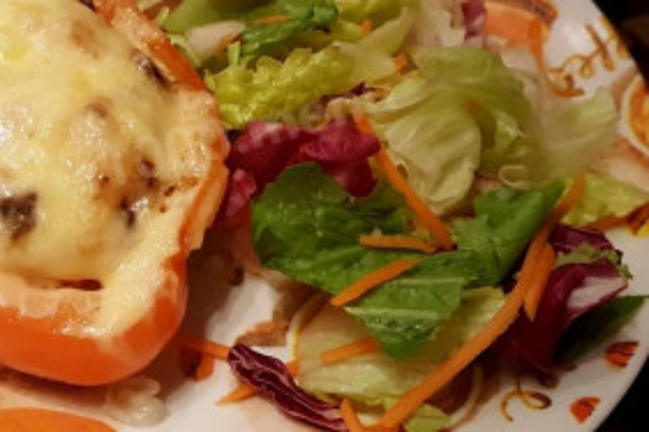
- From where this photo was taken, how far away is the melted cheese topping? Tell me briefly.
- The camera is 33.6 cm from the melted cheese topping.
